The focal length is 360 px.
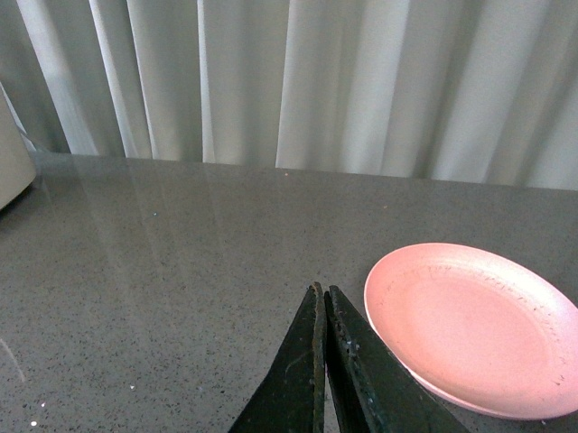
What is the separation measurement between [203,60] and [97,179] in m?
0.308

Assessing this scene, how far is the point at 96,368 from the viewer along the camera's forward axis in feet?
1.120

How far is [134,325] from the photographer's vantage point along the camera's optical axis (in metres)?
0.388

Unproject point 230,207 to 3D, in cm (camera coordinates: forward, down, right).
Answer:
(60.1, -2.3, -9.6)

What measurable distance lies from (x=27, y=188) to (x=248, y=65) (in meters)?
0.465

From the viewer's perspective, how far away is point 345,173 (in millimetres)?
719

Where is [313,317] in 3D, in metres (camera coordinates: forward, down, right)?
(0.082, 0.022, 0.006)

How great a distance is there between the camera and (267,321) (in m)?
0.392

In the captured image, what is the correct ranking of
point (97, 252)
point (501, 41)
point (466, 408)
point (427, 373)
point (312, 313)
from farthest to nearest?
point (501, 41) → point (97, 252) → point (427, 373) → point (466, 408) → point (312, 313)

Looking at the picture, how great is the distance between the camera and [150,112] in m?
0.680

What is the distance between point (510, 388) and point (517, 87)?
47.7 centimetres

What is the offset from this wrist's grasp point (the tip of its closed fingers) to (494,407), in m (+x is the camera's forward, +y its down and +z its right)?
(0.203, 0.137, 0.167)

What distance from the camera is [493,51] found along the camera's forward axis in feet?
1.814

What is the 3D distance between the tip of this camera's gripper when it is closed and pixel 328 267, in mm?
372

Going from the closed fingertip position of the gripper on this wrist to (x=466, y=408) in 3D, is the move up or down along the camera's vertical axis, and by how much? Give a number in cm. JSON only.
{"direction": "down", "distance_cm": 13.3}

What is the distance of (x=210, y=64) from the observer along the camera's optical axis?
1.985ft

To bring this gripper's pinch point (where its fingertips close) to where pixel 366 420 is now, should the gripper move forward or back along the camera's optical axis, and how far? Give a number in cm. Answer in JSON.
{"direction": "back", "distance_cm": 3.9}

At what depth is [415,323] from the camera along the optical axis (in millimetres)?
385

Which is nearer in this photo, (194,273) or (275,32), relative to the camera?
(194,273)

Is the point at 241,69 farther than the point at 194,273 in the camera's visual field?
Yes

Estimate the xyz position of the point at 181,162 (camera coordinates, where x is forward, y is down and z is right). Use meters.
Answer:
(0.761, -0.125, -0.226)

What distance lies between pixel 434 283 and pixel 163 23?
1.913 feet

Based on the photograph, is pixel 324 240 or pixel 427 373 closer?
pixel 427 373

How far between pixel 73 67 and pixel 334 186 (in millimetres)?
534

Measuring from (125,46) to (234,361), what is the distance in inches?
22.51

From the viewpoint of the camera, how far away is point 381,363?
0.068m

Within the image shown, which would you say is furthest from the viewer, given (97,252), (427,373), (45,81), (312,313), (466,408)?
(45,81)
